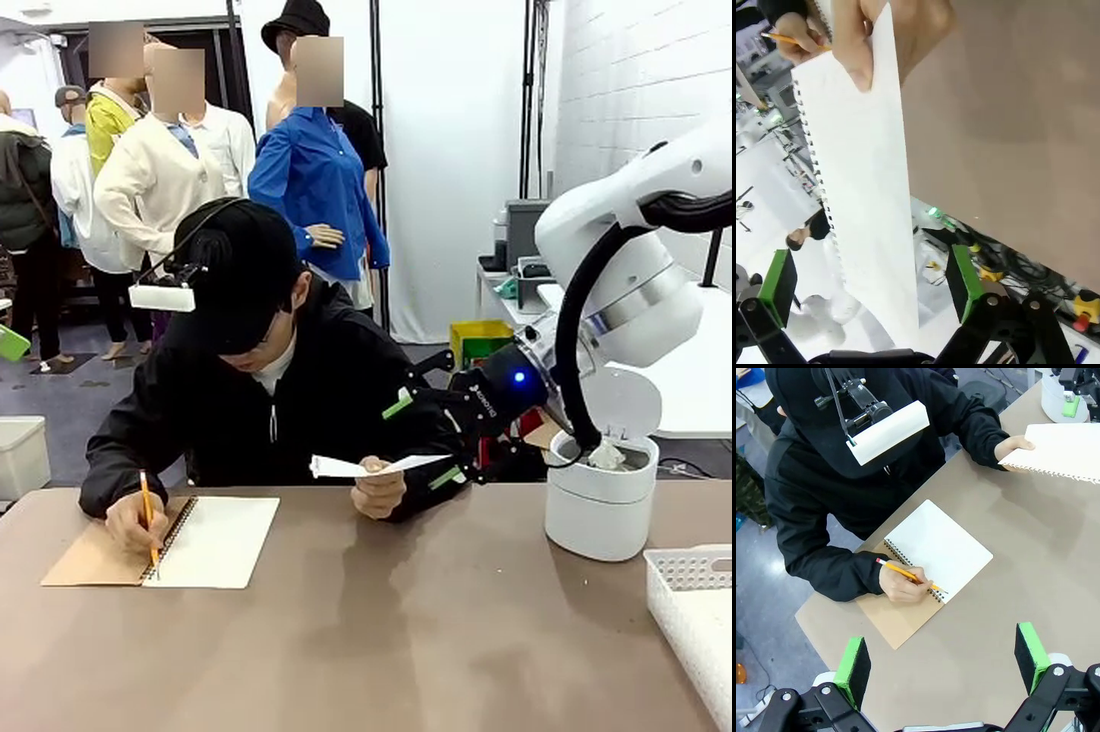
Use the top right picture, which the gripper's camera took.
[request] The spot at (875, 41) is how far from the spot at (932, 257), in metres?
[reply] 1.158
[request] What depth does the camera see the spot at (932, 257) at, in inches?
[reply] 47.7
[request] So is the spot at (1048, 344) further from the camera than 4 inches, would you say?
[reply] No.
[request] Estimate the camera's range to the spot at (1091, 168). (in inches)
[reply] 9.5
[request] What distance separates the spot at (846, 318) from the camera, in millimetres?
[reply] 821
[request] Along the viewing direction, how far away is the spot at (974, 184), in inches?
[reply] 17.0
